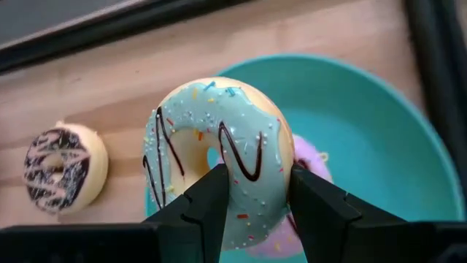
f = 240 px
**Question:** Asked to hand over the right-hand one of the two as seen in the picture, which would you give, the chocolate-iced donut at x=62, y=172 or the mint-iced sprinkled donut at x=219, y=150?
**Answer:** the mint-iced sprinkled donut

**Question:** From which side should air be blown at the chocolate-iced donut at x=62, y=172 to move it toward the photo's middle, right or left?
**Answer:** left

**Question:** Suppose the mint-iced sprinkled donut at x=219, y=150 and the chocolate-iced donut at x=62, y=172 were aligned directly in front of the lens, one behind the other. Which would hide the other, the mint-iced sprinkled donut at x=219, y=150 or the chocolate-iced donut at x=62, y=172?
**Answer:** the mint-iced sprinkled donut

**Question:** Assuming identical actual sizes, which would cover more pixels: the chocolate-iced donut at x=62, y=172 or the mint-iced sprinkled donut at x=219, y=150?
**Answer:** the mint-iced sprinkled donut

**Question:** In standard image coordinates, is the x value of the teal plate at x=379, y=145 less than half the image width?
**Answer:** no

